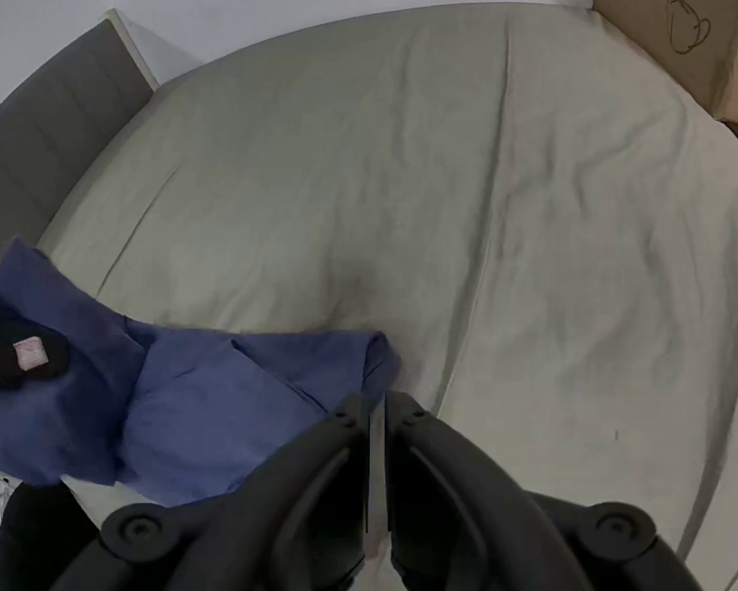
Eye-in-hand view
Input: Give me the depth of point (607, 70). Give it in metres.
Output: 0.360 metres
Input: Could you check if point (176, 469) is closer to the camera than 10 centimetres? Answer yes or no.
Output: No
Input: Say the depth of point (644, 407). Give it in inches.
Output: 6.8 inches
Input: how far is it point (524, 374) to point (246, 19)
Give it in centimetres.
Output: 113.9 centimetres
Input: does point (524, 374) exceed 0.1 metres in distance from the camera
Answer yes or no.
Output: Yes
